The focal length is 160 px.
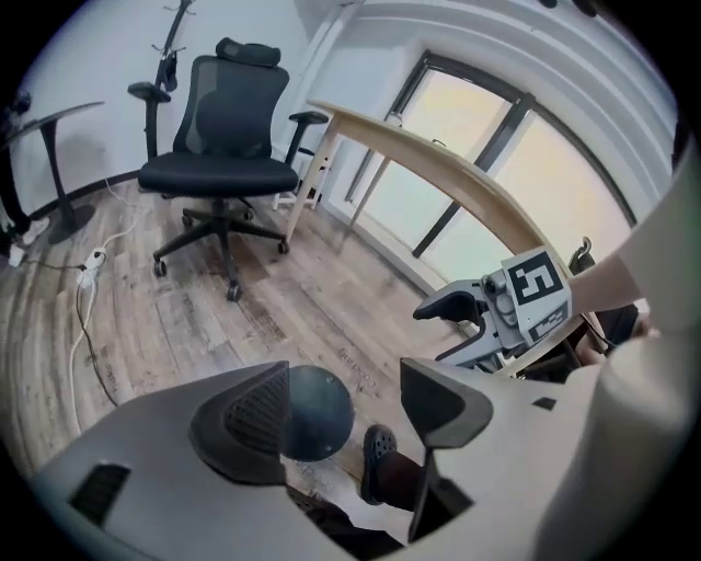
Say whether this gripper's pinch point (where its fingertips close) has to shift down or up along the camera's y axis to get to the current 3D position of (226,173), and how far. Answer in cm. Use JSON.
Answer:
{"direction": "up", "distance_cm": 35.0}

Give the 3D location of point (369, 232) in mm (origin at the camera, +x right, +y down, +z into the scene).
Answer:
(197, -409, 1368)

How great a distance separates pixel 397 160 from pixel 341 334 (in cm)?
69.9

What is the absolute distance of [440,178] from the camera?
394 millimetres

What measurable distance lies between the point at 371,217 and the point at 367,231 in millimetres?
368

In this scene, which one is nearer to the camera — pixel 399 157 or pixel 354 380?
pixel 399 157

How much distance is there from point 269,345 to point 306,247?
653 millimetres

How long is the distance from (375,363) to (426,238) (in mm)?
1180

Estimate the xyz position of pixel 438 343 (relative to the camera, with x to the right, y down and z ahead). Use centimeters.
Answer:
(57.1, 39.0, 91.2)

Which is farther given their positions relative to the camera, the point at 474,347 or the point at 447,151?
the point at 447,151

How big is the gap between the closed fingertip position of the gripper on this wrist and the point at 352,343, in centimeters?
63.2

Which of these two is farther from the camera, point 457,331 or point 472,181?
point 457,331

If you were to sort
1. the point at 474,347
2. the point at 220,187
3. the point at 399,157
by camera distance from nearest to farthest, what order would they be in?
the point at 474,347 → the point at 220,187 → the point at 399,157

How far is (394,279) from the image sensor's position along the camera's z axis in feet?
3.884

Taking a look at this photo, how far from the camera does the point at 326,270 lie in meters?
0.956

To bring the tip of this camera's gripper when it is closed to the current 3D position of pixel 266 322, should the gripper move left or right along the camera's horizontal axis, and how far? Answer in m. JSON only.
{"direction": "left", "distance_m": 0.323}

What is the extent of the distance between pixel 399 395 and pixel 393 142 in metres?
0.931

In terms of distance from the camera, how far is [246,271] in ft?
2.365

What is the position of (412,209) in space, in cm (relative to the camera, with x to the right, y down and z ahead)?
(60.3, -65.2, 138.8)

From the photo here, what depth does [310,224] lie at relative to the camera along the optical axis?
1.238 meters

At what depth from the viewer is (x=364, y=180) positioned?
1.539 m

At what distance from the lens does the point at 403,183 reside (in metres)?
1.339

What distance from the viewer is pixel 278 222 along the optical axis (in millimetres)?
1085

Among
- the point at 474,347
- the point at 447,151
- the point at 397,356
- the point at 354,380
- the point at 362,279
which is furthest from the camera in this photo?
the point at 362,279

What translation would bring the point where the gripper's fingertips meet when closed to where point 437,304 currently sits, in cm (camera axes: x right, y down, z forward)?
(12.8, -1.9, 11.7)

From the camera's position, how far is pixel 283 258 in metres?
0.877

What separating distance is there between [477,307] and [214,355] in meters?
0.707
